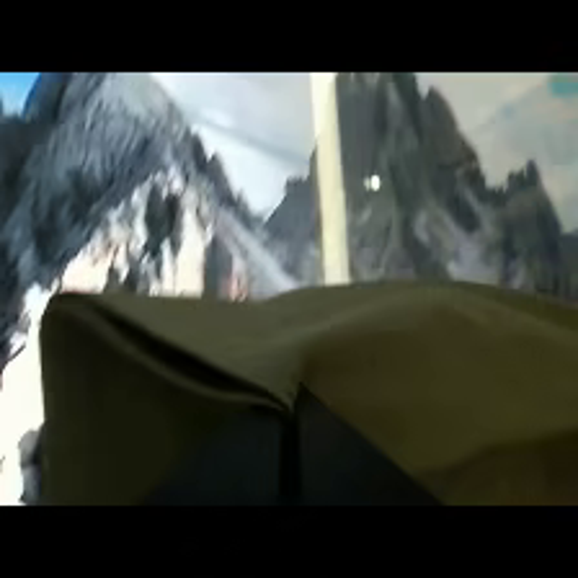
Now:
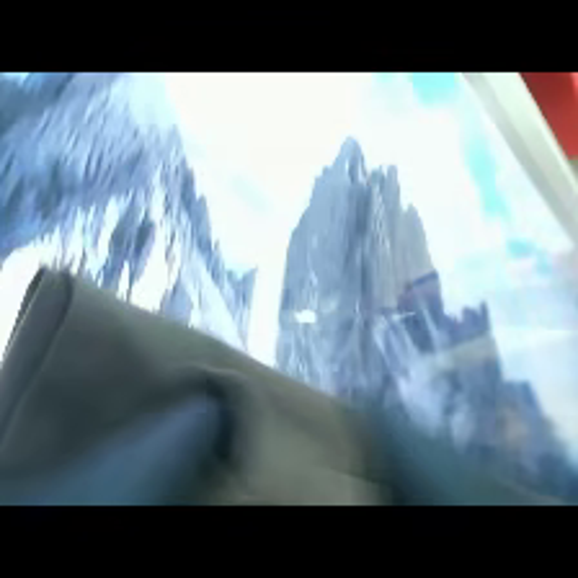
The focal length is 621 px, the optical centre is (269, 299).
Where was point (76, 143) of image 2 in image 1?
[87, 150]
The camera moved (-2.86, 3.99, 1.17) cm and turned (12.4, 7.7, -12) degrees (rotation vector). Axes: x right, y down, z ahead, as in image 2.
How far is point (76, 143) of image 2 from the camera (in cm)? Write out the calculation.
In image 1: (87, 150)
Lens distortion: small
Without the rotation = (87, 150) rotated by (-12.4, -7.7, 12) degrees = (23, 239)
Parallax in y = 239 - 143 = 96 px
Pixels from centre = 239 - 299 = -60 px
Depth = (focal length × move down - pixels from centre × move ahead) / parallax = (621 × 3.99 - (-60) × 1.17) / 96 = (2477.79 - (-70.2)) / 96 = 2547.99 / 96 = 26.5 cm
